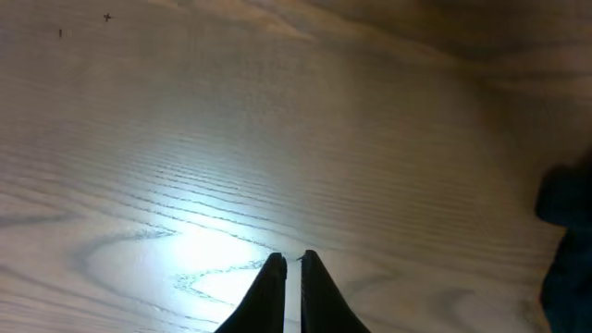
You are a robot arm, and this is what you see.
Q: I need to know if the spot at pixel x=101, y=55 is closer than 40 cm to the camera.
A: yep
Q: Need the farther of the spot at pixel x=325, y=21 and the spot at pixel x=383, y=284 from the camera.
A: Comparing how far the spot at pixel x=325, y=21 and the spot at pixel x=383, y=284 are from the camera, the farther is the spot at pixel x=383, y=284.
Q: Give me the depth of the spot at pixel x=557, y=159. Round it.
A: As far as I can tell, the spot at pixel x=557, y=159 is 25 cm from the camera.
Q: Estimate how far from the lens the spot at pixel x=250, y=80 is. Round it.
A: The spot at pixel x=250, y=80 has a depth from the camera of 24 cm.
